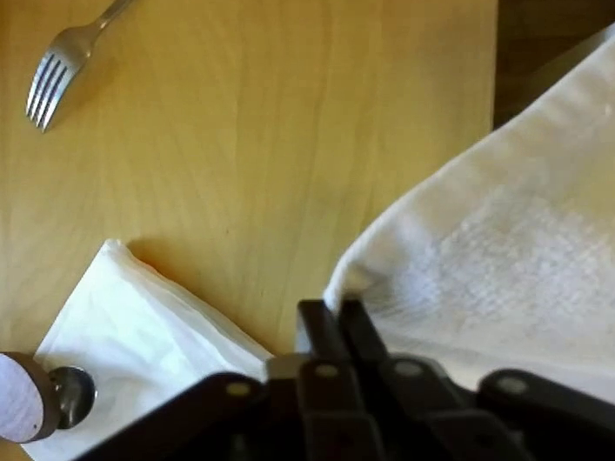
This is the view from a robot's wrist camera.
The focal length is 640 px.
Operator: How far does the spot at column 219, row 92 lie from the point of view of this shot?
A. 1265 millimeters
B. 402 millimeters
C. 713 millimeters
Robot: B. 402 millimeters
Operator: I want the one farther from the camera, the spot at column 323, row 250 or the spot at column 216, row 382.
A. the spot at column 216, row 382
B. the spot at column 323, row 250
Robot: B. the spot at column 323, row 250
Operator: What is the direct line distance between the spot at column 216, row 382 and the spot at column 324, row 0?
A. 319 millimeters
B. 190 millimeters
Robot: A. 319 millimeters
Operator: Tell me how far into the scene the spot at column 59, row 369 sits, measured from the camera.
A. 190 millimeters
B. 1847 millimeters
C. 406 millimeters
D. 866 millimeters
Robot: C. 406 millimeters
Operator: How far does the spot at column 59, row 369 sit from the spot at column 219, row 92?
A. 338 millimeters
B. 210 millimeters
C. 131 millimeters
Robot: B. 210 millimeters
